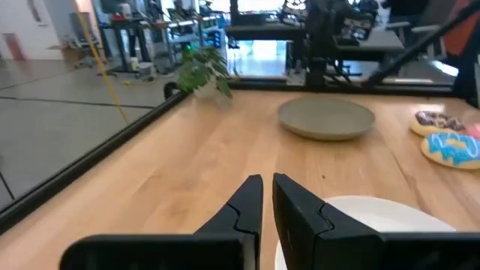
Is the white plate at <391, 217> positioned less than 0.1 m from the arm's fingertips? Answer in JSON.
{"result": false}

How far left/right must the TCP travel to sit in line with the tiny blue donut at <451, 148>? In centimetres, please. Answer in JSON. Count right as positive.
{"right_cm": 29.8}

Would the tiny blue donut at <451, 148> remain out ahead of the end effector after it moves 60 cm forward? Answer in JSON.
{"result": false}

